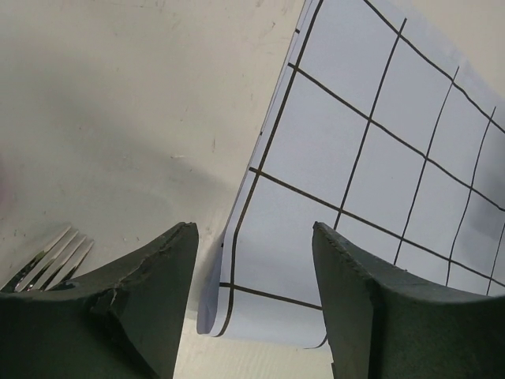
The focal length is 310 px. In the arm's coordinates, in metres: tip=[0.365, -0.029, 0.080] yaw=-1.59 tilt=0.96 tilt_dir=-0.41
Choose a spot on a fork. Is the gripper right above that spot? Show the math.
Fork: pixel (55, 264)
Going straight down, the gripper lands at: (208, 218)
Gap right in the image ≈ -0.088 m
Gap up in the image ≈ -0.021 m
Image right, in the arm's axes = (cos(yaw), sin(yaw)) = (cos(-1.59), sin(-1.59)) = (-0.019, -1.000)
Image up, in the arm's axes = (-sin(yaw), cos(yaw)) = (1.000, -0.019)
Move = gap right × image right + gap up × image up = -0.088 × (-0.019, -1.000) + (-0.021) × (1.000, -0.019) = (-0.019, 0.088) m
New position = tip + move = (0.365, -0.029) + (-0.019, 0.088) = (0.346, 0.059) m
Distance to move = √((-0.019)² + 0.088²) = 0.090 m
Lined up (within 0.02 m)? 0.090 ≥ 0.02, so no
